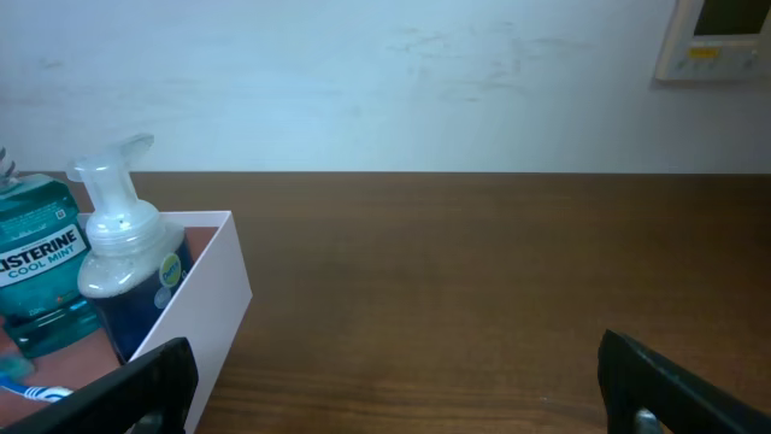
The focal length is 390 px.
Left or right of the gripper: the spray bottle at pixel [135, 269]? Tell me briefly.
Left, no doubt.
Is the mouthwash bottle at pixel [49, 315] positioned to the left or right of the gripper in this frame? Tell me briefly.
Left, judging by the image.
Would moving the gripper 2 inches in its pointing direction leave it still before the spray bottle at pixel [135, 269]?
yes
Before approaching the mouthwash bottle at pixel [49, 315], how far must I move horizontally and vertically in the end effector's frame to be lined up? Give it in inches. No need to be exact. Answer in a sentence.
You'd move 11 inches left and 5 inches down.
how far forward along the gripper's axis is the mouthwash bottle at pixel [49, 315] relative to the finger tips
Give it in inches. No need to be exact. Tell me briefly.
7 inches forward.
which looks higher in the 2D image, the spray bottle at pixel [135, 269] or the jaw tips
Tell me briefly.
The spray bottle at pixel [135, 269] is higher in the 2D image.
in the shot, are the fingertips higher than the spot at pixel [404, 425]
Yes.
